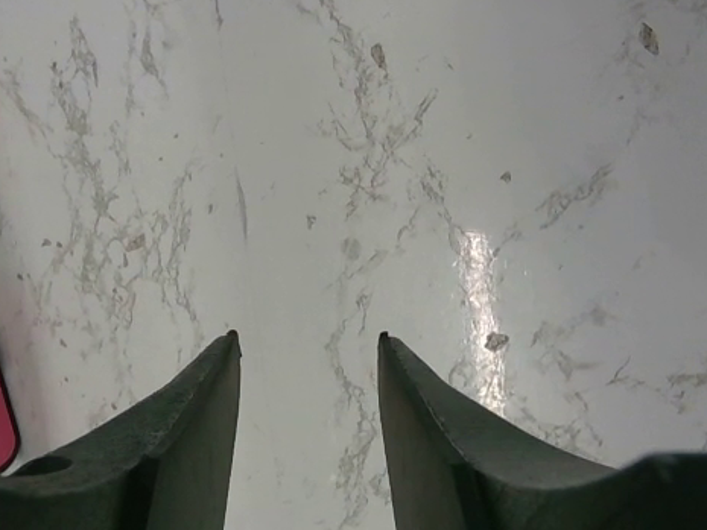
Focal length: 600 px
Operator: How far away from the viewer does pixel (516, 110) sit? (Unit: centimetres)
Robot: 28.5 centimetres
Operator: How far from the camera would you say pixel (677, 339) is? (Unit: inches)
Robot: 10.3 inches
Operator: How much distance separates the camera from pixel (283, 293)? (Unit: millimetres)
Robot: 375 millimetres
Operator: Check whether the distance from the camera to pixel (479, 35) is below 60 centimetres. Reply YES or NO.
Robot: YES
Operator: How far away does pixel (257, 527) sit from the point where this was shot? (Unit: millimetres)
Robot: 415 millimetres
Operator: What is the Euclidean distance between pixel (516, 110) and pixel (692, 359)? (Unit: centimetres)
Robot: 13.4 centimetres
